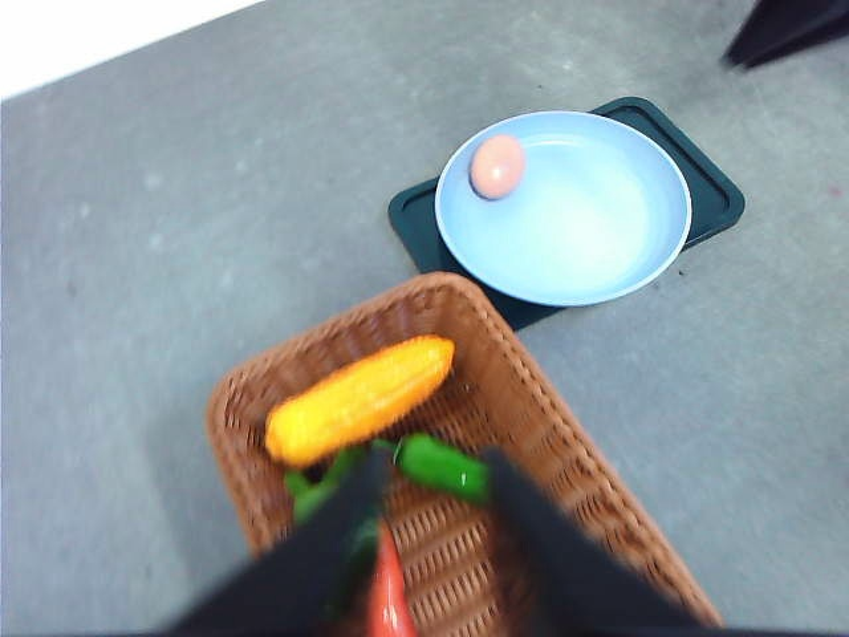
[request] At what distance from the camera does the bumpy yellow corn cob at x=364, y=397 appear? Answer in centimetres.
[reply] about 38 cm
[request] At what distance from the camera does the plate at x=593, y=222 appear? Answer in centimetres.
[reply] about 51 cm
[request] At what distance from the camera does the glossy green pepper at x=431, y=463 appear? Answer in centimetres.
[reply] about 38 cm
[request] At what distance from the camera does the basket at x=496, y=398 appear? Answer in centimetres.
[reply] about 41 cm
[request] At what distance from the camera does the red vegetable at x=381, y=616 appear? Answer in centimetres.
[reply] about 33 cm
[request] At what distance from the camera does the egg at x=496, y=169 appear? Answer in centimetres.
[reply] about 51 cm
